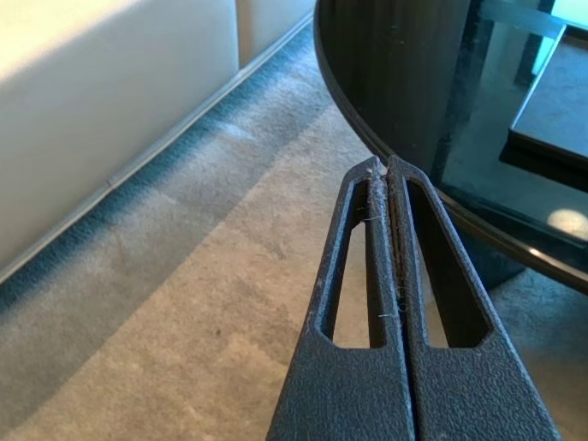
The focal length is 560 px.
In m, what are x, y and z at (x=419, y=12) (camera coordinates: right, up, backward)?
(0.167, 0.275, -0.723)

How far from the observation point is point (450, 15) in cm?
71.9

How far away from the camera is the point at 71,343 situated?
91.7cm

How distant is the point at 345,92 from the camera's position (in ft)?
1.978

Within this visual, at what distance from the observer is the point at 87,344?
91.3cm

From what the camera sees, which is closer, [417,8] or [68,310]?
[417,8]

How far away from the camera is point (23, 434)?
2.704ft

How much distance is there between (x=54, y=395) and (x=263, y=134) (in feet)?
2.155

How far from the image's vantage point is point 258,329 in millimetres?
919

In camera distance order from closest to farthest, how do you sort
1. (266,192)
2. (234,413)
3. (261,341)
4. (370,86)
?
(370,86) → (234,413) → (261,341) → (266,192)

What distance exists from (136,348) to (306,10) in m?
0.833

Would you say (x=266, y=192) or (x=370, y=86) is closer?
(x=370, y=86)

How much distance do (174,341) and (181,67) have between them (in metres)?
0.466

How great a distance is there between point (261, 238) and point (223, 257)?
0.258 feet

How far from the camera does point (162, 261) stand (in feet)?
3.347

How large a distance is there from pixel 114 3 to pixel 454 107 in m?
0.513

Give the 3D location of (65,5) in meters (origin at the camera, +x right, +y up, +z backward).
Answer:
(-0.314, 0.297, -0.787)

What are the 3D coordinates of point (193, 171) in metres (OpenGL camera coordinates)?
(-0.206, 0.100, -1.182)

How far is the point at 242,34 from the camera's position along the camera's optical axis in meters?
1.121

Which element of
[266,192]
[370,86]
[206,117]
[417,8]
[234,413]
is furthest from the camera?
[206,117]

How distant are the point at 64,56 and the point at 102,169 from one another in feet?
0.698

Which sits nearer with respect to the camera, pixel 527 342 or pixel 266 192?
pixel 527 342

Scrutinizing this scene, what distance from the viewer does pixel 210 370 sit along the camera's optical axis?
0.877 meters
